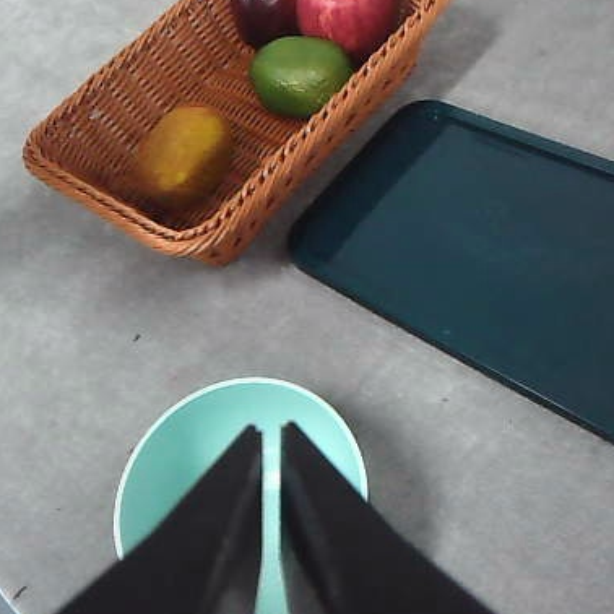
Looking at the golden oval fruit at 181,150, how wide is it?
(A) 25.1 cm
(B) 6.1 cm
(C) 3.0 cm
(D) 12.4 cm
B
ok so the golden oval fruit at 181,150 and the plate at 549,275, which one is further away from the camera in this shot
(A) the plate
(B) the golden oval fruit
B
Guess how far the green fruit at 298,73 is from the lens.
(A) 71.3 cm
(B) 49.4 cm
B
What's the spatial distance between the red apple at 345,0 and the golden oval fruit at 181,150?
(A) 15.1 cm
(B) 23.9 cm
A
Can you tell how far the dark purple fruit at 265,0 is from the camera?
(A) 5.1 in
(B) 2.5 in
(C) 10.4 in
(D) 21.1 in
D
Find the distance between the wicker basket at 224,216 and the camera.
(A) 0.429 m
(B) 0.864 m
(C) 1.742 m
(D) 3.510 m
A
